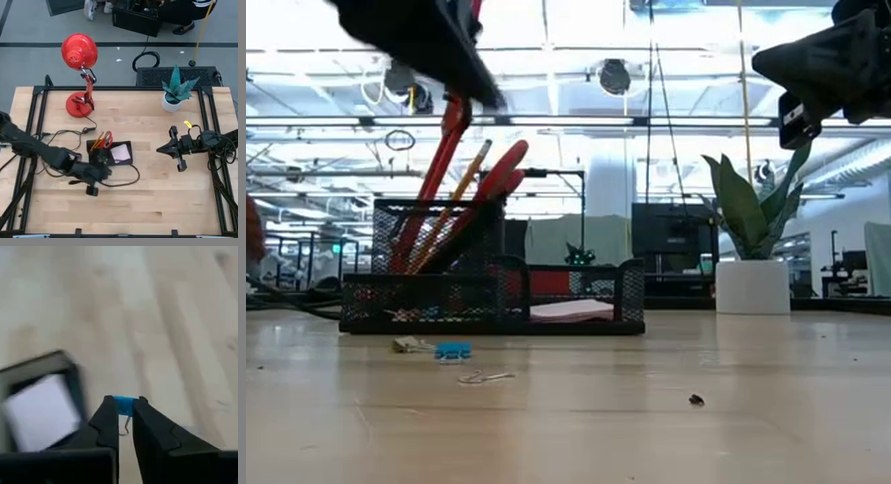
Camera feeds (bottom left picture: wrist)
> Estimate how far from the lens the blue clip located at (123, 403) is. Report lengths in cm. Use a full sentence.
The camera sees the blue clip located at (123, 403) at a depth of 10.0 cm.
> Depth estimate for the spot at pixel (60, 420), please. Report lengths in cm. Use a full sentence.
The range from the camera to the spot at pixel (60, 420) is 24.2 cm.
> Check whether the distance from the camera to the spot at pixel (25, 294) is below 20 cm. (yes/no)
No.
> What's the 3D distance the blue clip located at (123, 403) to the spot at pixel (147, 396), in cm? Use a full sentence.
Measured point to point, the blue clip located at (123, 403) and the spot at pixel (147, 396) are 14.8 cm apart.
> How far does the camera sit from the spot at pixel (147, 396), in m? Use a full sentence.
From the viewpoint of this photo, the spot at pixel (147, 396) is 0.245 m away.
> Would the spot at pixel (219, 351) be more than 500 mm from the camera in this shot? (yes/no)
No.
